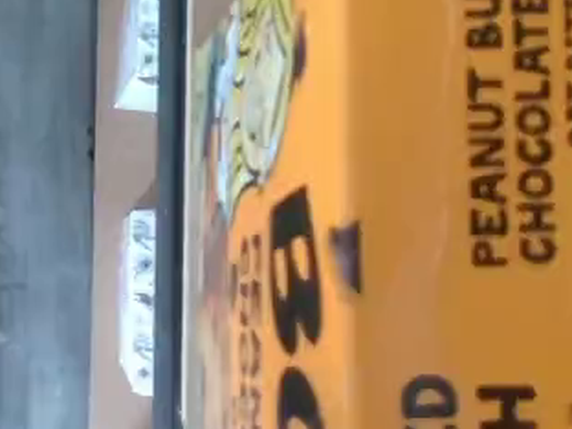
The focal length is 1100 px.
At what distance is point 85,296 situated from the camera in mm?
979

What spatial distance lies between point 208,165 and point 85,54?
789 millimetres

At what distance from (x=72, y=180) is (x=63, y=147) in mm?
31

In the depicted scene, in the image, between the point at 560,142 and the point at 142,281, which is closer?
the point at 560,142

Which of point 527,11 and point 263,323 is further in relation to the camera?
point 263,323

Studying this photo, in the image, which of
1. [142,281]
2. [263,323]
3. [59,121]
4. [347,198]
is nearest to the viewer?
[347,198]

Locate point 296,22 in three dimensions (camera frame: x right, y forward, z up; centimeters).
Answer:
(0.1, 14.3, 2.5)

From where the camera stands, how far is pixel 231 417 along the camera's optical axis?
0.613ft

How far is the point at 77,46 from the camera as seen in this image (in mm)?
987

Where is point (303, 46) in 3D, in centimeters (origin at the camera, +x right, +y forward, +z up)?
(0.2, 14.0, 2.1)

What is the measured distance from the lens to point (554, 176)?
130mm

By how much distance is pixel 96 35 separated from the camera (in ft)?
3.253

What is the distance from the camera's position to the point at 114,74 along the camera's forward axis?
2.997ft

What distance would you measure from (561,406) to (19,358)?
0.880 meters

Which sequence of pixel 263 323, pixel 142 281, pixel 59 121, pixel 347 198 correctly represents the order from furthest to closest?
pixel 59 121 → pixel 142 281 → pixel 263 323 → pixel 347 198

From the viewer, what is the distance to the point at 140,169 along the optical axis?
92.1 centimetres

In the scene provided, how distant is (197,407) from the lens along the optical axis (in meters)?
0.270

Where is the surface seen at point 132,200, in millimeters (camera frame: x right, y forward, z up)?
(-128, 918, 11)

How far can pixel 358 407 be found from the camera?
0.125 metres

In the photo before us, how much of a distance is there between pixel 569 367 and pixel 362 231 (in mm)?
28

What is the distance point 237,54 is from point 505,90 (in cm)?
7.9

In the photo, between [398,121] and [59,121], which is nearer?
[398,121]
